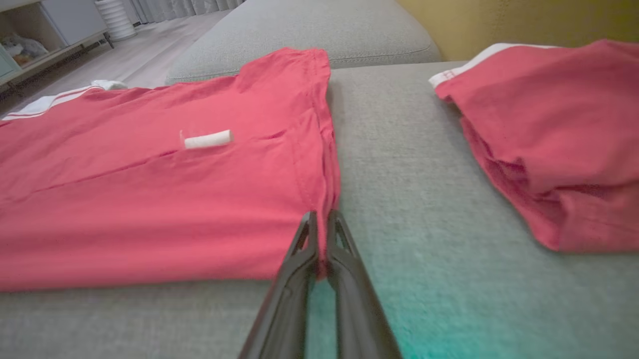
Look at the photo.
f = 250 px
1. What is the depth value of point (566, 102)?
roughly 0.12 meters
2. What's the z-distance of point (488, 62) from the camera?
roughly 0.17 meters
3. Length of the straight line joining point (488, 62) and point (557, 12)?
roughly 0.33 meters
4. Tell me whether point (557, 12) is closer to the camera than point (324, 88). Return a boolean.
false
5. Relative to the camera, is point (146, 98) farther off than point (576, 123)? Return a boolean.
true
6. How much distance separates the camera from point (440, 300)?
roughly 0.10 meters
